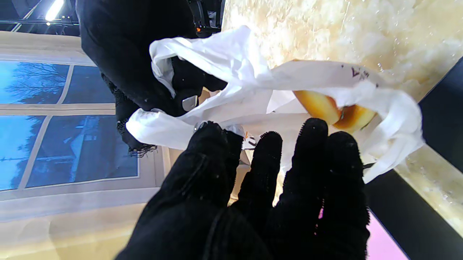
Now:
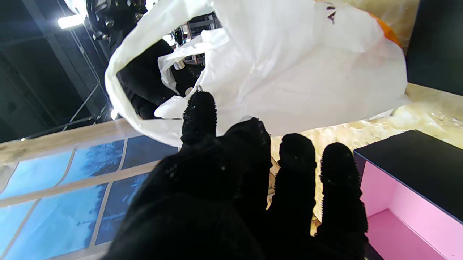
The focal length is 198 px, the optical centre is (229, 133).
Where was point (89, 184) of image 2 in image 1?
[18, 112]
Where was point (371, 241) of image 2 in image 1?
hidden
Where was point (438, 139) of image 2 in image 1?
[403, 177]
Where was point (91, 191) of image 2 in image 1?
[21, 122]
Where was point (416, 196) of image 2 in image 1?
hidden
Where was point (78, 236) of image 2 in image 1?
[2, 174]
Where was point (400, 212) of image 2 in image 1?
hidden
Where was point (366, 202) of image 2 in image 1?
hidden
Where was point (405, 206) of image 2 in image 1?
hidden
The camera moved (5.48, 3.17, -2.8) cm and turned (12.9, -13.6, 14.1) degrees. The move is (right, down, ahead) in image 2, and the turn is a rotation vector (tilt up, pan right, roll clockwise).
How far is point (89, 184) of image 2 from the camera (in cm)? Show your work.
Same point in image 1: (18, 112)
Lens distortion: too large to triangulate
Depth by eye ~ 72.8 cm
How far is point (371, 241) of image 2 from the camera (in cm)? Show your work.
Same point in image 1: hidden, so can't triangulate
Depth by eye ~ 23.8 cm
